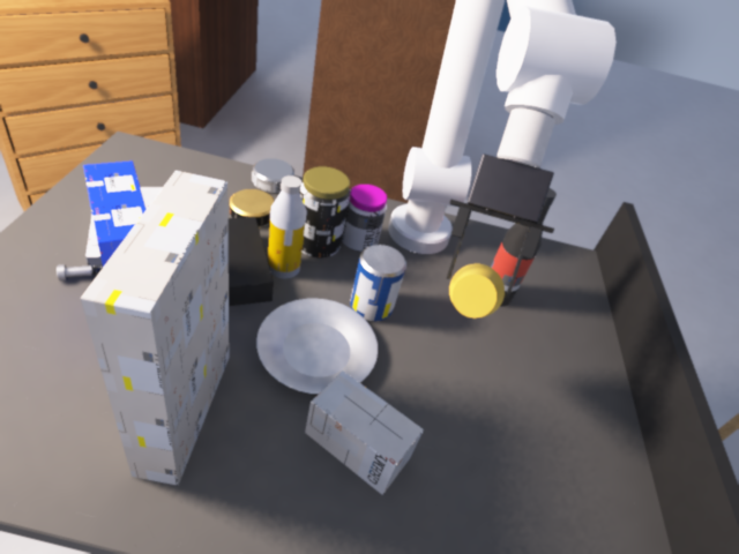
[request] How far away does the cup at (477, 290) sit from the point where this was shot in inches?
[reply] 24.1 inches
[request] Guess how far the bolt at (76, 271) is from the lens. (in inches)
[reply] 31.5 inches
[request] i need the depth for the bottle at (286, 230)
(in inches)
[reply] 32.4 inches
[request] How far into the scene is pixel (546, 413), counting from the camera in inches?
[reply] 31.0 inches
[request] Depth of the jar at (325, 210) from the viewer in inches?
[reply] 34.2 inches
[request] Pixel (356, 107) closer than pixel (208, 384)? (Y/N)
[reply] N
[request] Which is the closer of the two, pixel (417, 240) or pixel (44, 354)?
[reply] pixel (44, 354)
